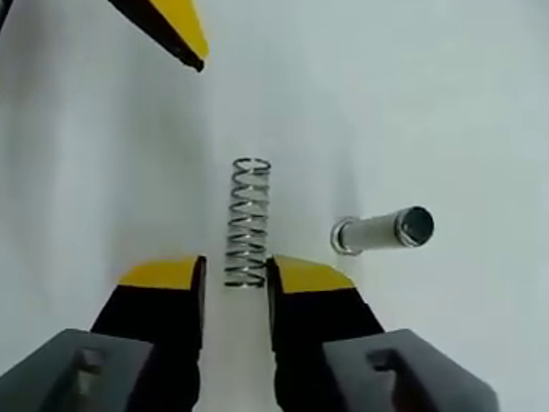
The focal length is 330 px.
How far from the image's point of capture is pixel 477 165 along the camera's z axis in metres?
0.162

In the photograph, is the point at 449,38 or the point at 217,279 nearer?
the point at 217,279

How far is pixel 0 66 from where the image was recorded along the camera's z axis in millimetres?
135

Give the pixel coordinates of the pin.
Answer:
[383, 230]

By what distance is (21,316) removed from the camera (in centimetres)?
11.5

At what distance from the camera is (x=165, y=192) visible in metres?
0.137

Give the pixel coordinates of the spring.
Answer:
(249, 220)

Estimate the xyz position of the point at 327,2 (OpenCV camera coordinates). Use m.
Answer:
(0.036, -0.118, 0.170)

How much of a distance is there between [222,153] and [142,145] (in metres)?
0.037

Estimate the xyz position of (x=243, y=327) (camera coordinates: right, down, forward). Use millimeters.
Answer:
(-11, 51, 131)

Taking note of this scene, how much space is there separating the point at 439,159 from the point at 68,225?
0.182 metres

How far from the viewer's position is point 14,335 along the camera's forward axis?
0.113 m

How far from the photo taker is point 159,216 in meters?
0.135

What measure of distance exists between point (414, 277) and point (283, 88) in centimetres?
11.0

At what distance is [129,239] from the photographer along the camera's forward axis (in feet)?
0.430

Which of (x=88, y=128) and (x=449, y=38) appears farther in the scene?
(x=449, y=38)

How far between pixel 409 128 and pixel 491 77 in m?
0.089

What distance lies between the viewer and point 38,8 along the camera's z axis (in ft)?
0.477
